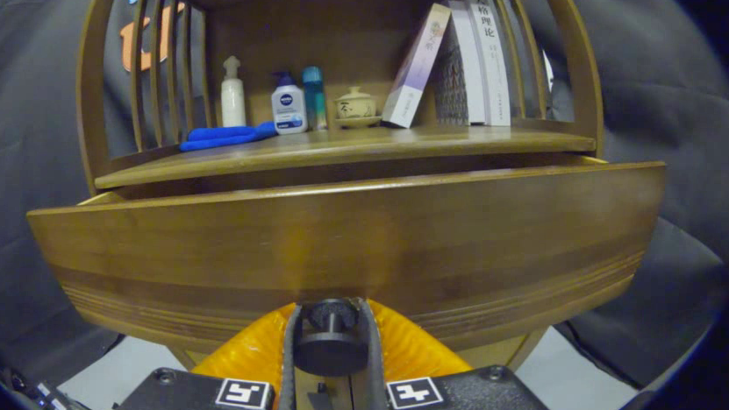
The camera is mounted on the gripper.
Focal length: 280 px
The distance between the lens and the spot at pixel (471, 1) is 12 in.
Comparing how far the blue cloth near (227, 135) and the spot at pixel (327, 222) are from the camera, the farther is the blue cloth near (227, 135).
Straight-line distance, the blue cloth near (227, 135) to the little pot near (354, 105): 8 in.
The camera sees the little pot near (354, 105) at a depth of 17 in.
